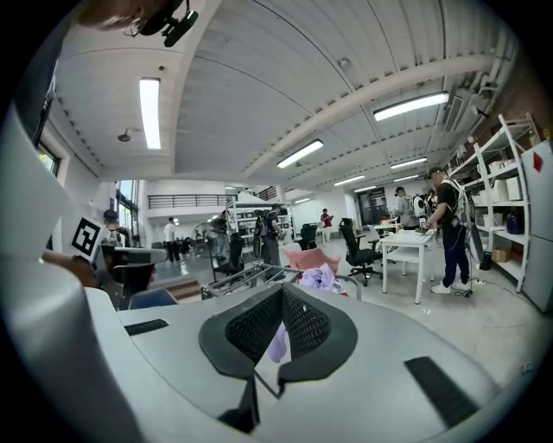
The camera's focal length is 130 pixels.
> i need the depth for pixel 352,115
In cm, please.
174.1
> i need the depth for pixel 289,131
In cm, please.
216.7
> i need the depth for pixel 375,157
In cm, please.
336.0
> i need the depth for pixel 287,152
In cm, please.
280.0
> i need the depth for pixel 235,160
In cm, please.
293.0
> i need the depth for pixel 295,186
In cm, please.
511.7
